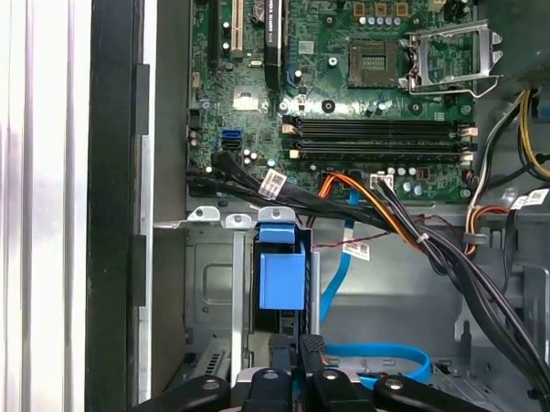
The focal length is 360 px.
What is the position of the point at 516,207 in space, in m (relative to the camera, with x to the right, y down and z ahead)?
(0.165, 0.001, 0.248)

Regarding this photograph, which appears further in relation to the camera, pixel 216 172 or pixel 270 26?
pixel 216 172

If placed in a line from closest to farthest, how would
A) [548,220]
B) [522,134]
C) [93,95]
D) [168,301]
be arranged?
[93,95] < [548,220] < [168,301] < [522,134]

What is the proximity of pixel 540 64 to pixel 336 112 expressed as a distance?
0.479ft

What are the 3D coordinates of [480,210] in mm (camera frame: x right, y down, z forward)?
(164, 4, 290)

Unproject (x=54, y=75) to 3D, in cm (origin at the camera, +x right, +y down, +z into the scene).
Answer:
(-20.6, -12.2, 33.5)

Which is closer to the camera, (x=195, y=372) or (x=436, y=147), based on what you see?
(x=195, y=372)

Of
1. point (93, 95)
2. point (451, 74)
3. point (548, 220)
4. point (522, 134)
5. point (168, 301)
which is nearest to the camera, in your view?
point (93, 95)

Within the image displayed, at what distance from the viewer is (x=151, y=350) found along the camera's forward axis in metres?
0.161

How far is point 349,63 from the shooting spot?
31.3 centimetres

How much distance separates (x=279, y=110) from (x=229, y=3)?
0.102 m

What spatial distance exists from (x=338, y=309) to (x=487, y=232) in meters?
0.137

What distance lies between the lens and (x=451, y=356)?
324 millimetres

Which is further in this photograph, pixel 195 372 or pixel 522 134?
pixel 522 134

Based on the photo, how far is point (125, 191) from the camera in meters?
0.155

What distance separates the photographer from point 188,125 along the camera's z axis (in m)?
0.304

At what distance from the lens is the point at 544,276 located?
0.226 meters

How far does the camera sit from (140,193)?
0.525 feet

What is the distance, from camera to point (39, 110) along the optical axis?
33.4 cm

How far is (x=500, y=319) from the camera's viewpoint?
0.710ft

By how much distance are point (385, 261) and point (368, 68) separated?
0.170 m

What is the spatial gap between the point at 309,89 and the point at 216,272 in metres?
0.180

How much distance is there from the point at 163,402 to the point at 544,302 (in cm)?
23.8
